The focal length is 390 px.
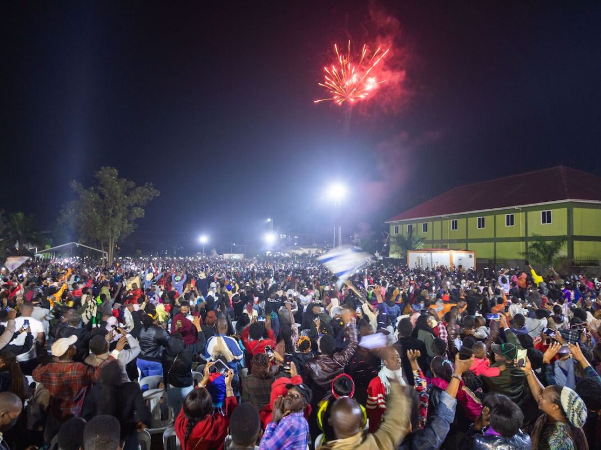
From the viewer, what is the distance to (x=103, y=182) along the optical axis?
42335 mm

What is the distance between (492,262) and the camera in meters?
31.8

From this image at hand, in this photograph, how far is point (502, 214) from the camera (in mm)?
32421

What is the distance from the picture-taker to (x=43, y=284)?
1348cm

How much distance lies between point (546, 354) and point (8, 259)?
854 inches

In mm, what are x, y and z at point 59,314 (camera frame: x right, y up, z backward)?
(-4738, -1773, -7588)

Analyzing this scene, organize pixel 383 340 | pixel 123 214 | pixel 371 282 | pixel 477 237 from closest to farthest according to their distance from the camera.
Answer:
1. pixel 383 340
2. pixel 371 282
3. pixel 477 237
4. pixel 123 214

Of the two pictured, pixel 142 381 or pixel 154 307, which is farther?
pixel 154 307

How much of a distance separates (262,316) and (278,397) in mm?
7107

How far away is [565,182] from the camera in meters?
30.2

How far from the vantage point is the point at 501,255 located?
106 ft

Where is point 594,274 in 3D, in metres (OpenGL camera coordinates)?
(18.19, -3.06, -24.55)

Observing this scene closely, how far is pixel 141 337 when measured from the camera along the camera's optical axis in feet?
18.5

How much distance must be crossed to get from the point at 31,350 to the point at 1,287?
22.7 ft

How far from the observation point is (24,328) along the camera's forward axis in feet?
20.0

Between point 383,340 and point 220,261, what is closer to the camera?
point 383,340

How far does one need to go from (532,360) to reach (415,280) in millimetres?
12965

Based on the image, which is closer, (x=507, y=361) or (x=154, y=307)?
(x=507, y=361)

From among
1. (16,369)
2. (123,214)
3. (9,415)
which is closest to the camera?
(9,415)

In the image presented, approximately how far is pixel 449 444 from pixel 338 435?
6.23 ft

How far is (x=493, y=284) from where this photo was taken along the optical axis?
15444 mm

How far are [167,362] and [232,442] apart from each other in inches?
129

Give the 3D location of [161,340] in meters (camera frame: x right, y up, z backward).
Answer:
(-2.01, -1.68, -5.61)
